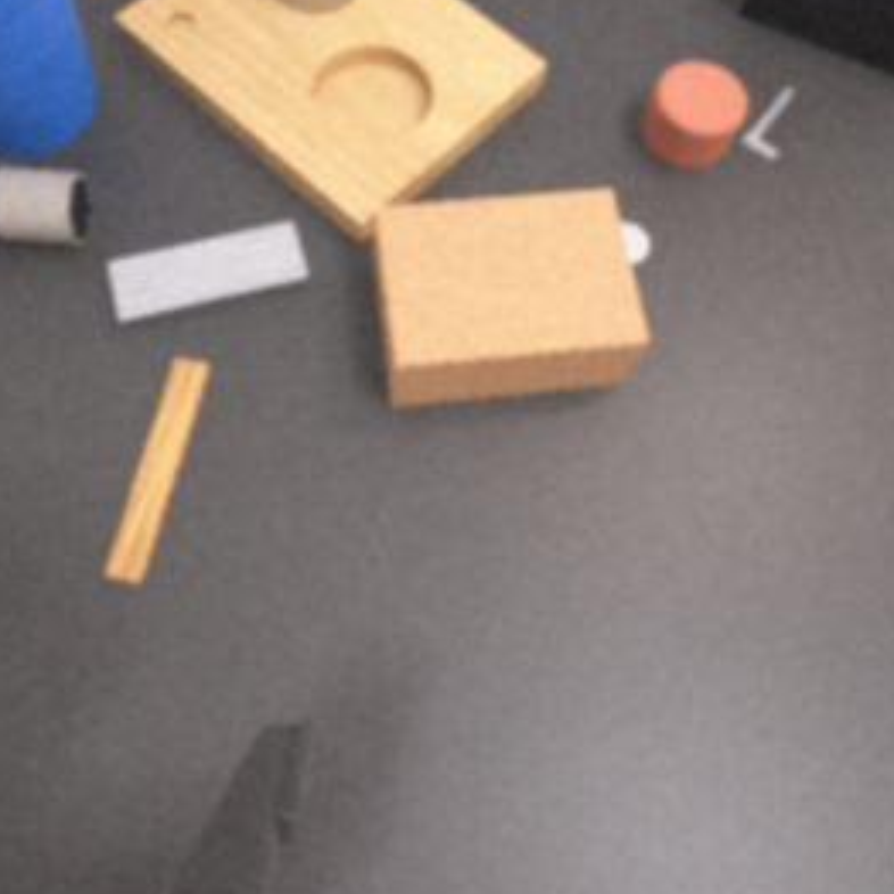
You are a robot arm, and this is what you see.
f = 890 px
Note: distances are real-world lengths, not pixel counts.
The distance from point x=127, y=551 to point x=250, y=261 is 11 centimetres.
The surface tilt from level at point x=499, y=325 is 0 deg.
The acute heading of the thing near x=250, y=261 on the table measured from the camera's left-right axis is 17 deg.
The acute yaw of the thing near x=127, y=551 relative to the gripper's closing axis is 79 deg.
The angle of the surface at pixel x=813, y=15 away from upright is 0 deg.
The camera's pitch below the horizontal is 71 deg.
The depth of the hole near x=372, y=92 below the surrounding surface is 1 centimetre.
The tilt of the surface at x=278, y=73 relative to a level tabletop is 0 deg.
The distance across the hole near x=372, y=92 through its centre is 5 centimetres.
